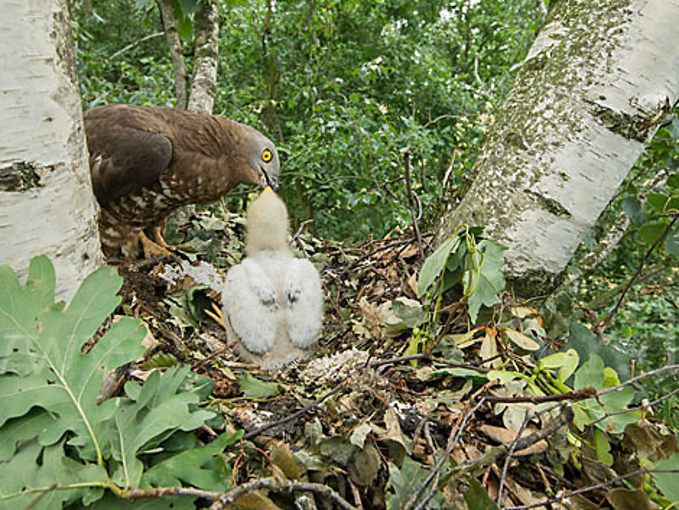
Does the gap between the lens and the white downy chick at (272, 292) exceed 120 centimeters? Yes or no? no
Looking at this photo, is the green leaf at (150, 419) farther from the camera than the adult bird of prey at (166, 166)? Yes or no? no
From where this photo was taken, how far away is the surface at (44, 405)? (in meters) The surface at (44, 405) sits about 0.475 meters away.
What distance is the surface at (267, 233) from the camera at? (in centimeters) That's 99.6 centimeters.
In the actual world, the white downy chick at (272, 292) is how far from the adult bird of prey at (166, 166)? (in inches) The distance is about 14.7 inches.
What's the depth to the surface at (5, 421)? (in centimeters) Estimated at 46.9 centimeters.
